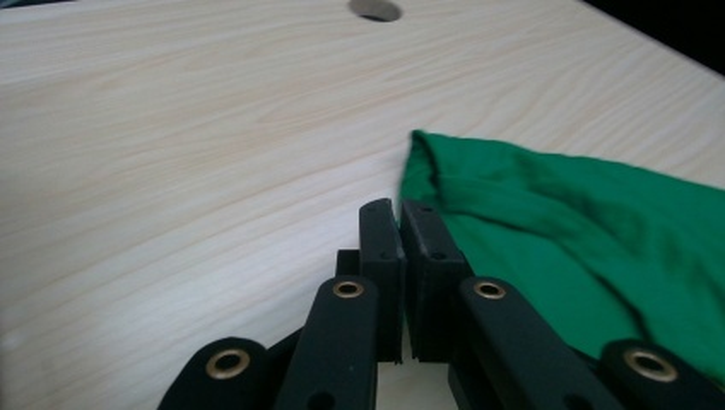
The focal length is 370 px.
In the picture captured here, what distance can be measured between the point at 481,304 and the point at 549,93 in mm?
276

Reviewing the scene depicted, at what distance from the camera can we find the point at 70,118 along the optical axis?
0.203 meters

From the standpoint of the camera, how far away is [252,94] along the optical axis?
0.238 metres

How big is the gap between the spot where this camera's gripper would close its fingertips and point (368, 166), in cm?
10.3

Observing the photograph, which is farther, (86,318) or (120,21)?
(120,21)

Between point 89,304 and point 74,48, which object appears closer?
point 89,304

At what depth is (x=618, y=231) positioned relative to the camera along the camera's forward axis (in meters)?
0.196

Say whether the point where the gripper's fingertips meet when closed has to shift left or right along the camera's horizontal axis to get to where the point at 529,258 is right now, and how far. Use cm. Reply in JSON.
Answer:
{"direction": "right", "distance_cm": 7.3}

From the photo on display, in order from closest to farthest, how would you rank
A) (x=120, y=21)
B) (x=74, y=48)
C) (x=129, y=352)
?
(x=129, y=352), (x=74, y=48), (x=120, y=21)

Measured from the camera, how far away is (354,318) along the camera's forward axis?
2.49 inches

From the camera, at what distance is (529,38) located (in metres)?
0.343

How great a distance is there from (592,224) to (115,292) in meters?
0.228

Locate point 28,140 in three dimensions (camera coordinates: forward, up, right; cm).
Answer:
(18.9, 3.3, -17.2)

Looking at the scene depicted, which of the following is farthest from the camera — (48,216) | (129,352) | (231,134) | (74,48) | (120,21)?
(120,21)

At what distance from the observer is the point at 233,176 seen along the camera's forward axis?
0.194m

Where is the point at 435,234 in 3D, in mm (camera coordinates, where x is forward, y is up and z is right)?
(89, -7, 17)

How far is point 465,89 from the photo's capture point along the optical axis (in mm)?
276

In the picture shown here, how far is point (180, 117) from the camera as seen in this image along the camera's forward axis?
0.709 ft

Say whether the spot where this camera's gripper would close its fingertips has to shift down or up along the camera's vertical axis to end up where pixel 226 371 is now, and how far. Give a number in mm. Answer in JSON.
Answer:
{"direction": "down", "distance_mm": 18}

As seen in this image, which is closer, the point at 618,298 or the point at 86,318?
the point at 86,318

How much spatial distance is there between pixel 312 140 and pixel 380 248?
5.76 inches

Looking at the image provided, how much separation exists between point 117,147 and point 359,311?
19.0 centimetres

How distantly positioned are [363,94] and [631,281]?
188 millimetres

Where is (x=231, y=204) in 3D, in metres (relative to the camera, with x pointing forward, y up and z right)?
(0.183, 0.001, -0.065)

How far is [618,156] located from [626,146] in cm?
1.7

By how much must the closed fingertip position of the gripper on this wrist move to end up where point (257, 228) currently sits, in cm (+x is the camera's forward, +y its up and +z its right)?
(6.3, -0.3, -6.0)

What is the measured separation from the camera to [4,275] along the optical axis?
14.7 cm
